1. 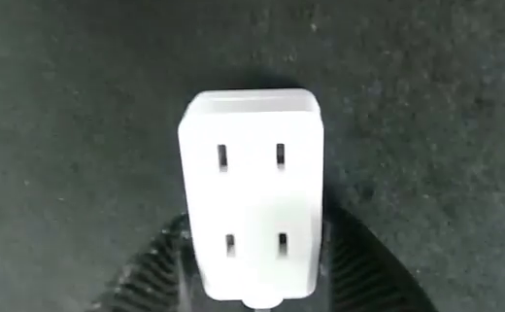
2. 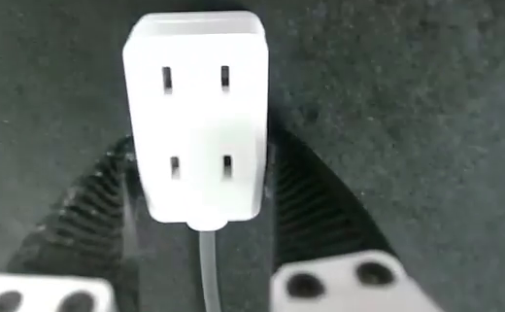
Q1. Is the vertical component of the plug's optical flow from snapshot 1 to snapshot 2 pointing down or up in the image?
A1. up

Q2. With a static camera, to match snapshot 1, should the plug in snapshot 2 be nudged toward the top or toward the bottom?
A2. toward the bottom

